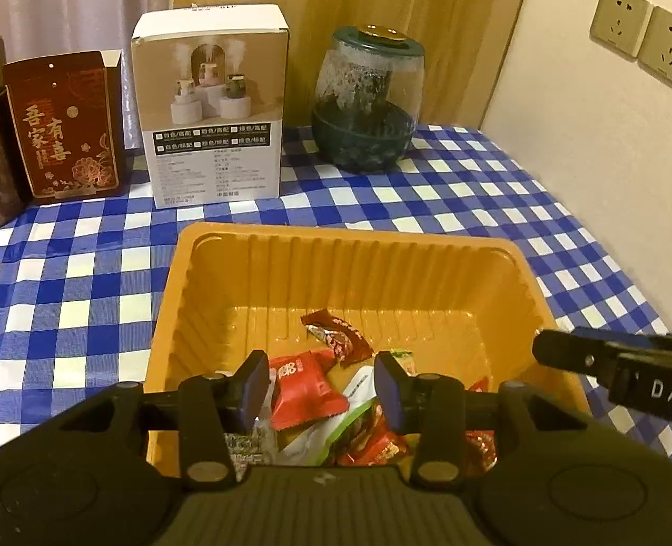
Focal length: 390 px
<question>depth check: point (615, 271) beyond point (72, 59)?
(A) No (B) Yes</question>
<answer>B</answer>
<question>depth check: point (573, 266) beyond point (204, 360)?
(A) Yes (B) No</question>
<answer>A</answer>
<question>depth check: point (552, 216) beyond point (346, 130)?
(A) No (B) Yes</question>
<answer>B</answer>
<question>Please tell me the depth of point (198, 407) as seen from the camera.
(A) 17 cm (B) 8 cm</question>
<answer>B</answer>
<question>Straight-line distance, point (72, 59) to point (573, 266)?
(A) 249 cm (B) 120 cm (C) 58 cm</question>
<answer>C</answer>
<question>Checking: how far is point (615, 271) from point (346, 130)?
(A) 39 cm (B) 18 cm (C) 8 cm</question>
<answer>A</answer>
